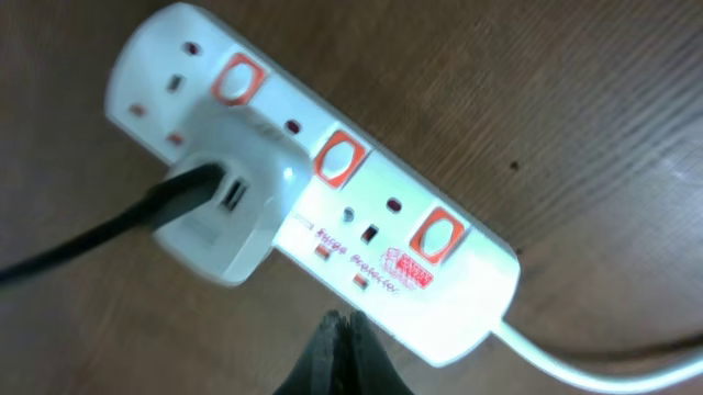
The segment joining the surface at (480, 117) and the surface at (509, 260) has a length of 64 millimeters.
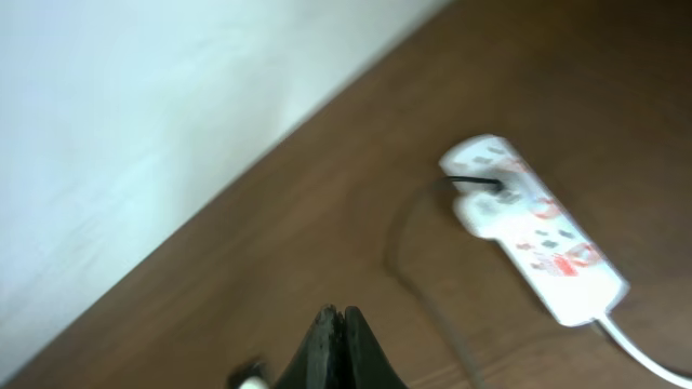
The segment joining the surface at (79, 241) and the surface at (533, 300) has a length of 637 millimeters.
